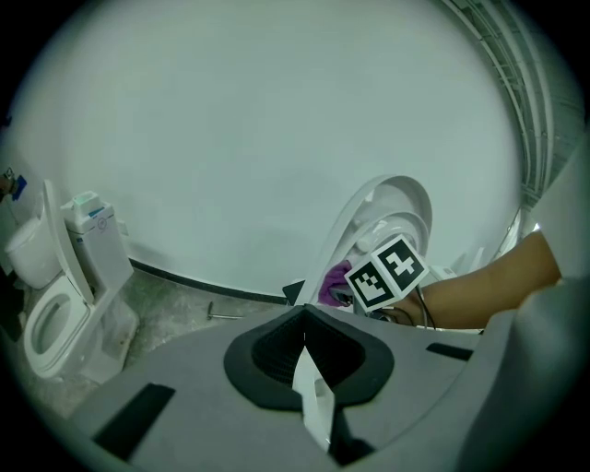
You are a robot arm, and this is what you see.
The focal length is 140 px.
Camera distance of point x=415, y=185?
~31.3 cm

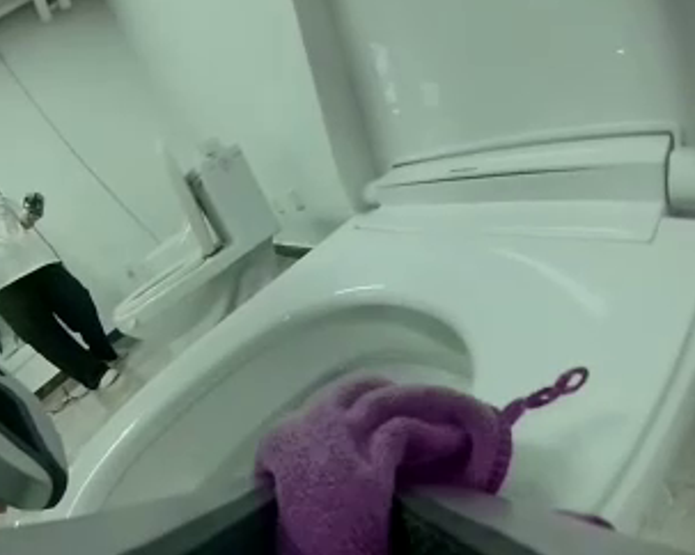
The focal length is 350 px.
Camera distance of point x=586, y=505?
~8.9 cm

